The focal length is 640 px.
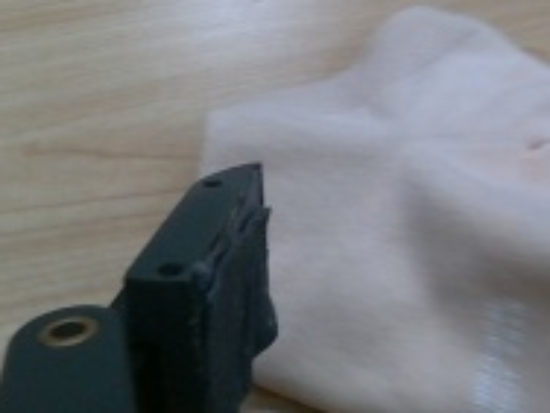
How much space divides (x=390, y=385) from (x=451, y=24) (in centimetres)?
9.2

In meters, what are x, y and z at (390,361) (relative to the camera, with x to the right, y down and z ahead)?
(0.022, 0.029, 0.117)

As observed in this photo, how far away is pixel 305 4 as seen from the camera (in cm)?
18.4

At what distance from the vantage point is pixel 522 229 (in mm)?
114

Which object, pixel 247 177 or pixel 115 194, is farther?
pixel 115 194

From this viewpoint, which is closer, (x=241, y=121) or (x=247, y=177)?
(x=247, y=177)

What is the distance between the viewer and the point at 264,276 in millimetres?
98

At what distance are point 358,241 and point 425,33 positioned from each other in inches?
2.38

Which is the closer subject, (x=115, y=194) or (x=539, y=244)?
(x=539, y=244)

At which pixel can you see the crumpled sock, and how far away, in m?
(419, 279), 0.122 m

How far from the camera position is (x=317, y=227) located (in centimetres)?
12.7

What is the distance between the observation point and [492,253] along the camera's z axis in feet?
0.38

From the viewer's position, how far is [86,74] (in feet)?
0.55

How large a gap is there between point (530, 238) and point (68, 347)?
7.9 cm

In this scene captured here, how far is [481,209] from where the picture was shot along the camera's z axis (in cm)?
11.9

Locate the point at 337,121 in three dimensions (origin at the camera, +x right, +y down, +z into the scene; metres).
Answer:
(0.014, -0.018, 0.137)

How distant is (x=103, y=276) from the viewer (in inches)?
5.43

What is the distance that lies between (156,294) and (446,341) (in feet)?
0.22
